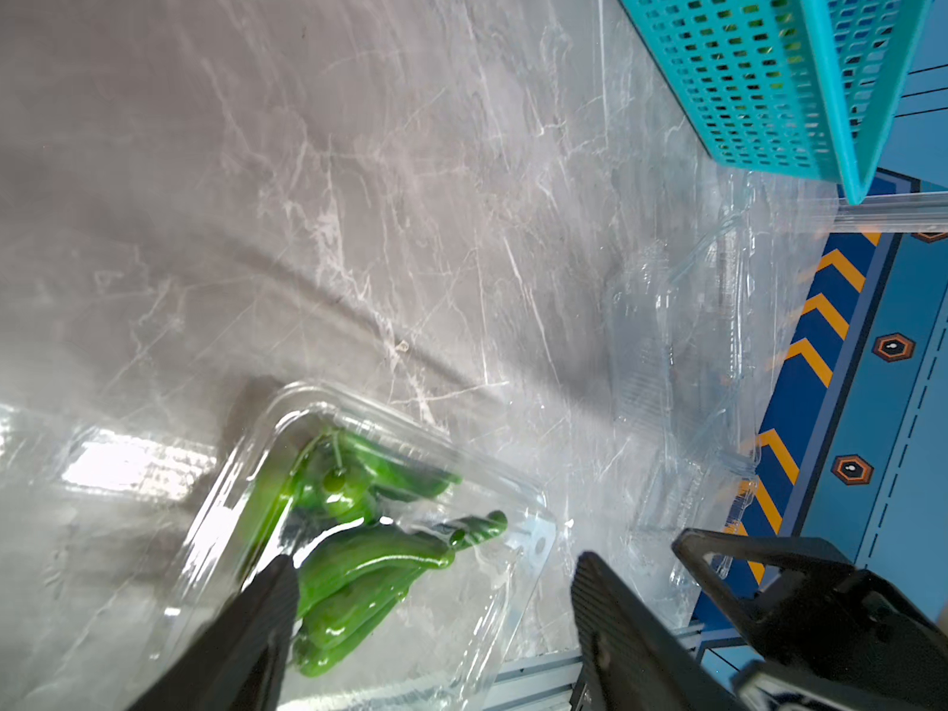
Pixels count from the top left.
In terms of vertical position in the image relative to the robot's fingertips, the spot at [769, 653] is further down.
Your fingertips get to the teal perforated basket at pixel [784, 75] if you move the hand 21 centimeters to the right, 12 centimeters up and 23 centimeters forward.
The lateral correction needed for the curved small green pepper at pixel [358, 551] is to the left.
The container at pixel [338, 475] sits 7 centimeters from the gripper's fingertips.
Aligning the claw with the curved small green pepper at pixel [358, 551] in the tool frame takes 3 centimeters to the left and 6 centimeters down.
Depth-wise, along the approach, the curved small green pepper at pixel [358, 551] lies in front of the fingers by 5 centimeters.
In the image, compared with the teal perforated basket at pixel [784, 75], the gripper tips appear lower.
